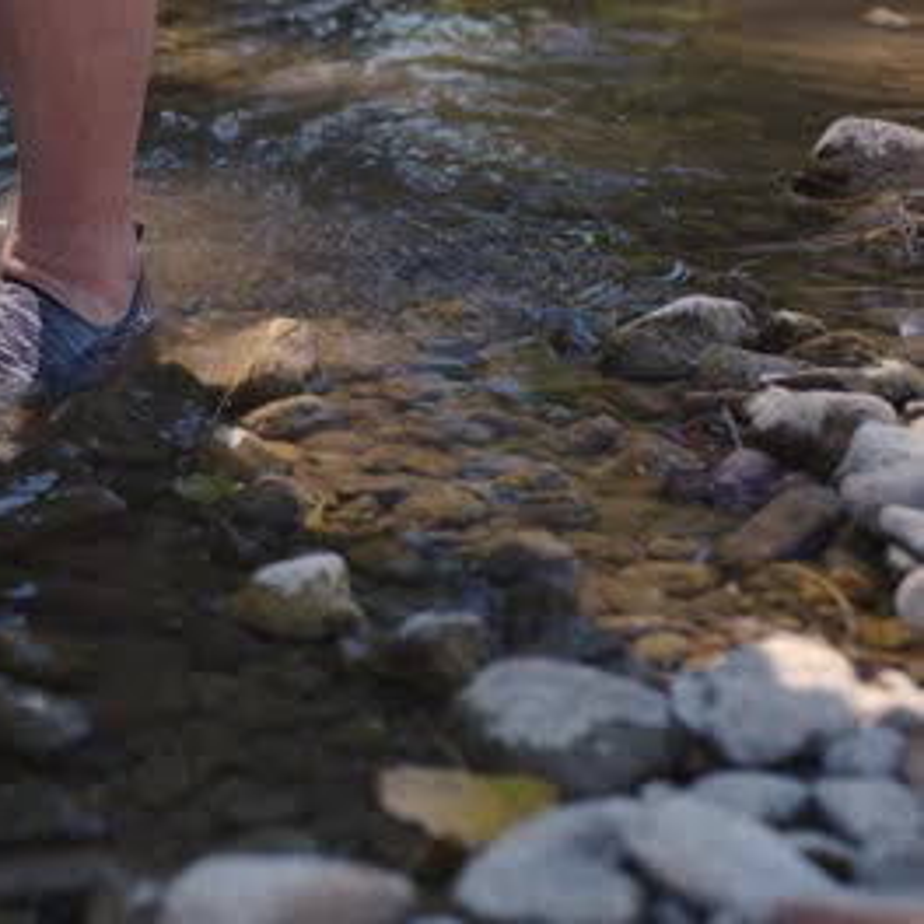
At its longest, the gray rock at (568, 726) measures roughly 0.4 feet.
